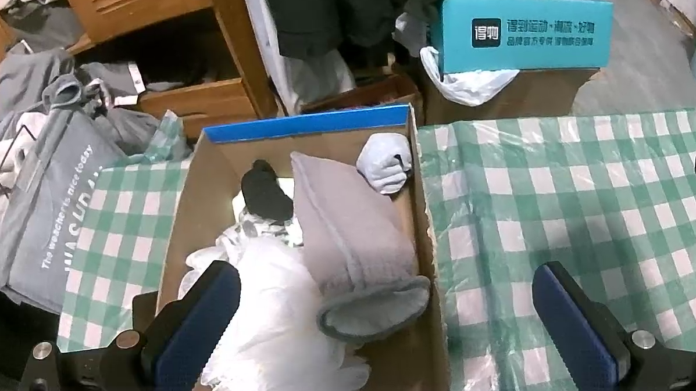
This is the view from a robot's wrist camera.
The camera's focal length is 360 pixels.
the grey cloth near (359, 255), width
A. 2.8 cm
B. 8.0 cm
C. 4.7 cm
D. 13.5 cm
B. 8.0 cm
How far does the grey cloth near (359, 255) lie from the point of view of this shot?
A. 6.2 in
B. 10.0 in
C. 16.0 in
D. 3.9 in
B. 10.0 in
